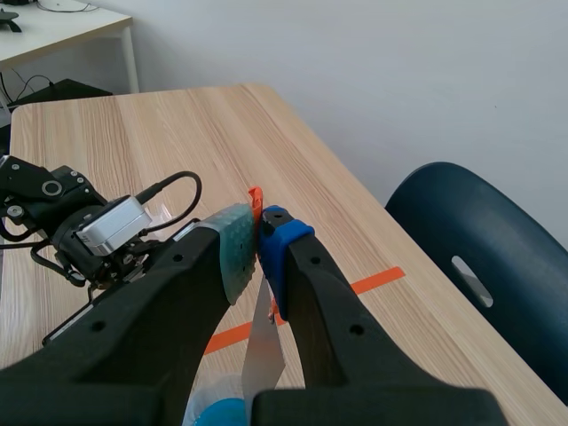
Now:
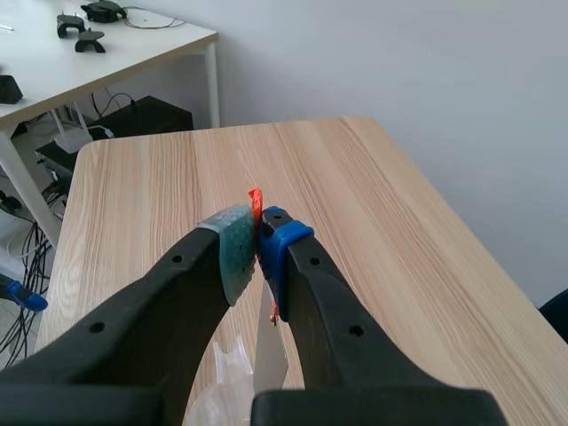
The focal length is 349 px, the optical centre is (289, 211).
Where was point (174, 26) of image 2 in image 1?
[88, 10]
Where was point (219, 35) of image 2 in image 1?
[133, 19]
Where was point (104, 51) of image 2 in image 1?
[20, 30]
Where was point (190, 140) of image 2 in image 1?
[115, 104]
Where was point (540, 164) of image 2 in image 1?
[399, 120]
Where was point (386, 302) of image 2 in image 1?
[272, 200]
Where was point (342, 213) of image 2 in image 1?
[241, 149]
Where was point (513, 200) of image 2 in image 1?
[386, 150]
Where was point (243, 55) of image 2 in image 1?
[158, 38]
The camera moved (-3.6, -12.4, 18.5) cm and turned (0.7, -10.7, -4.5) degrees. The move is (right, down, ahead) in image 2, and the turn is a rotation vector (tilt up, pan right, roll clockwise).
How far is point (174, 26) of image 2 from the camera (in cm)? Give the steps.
Match in image 1: (88, 10)
Lens distortion: small
Corrected for the turn = (88, 10) rotated by (-0.7, 10.7, 4.5) degrees = (182, 20)
Parallax in x = 182 - 174 = 8 px, too small to triangulate
Depth by eye ≈ 109.0 cm
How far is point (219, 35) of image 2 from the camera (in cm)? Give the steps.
Match in image 1: (133, 19)
Lens distortion: small
Corrected for the turn = (133, 19) rotated by (-0.7, 10.7, 4.5) degrees = (221, 27)
Parallax in y = 27 - 35 = -8 px, too small to triangulate
Depth by eye ≈ 109.5 cm
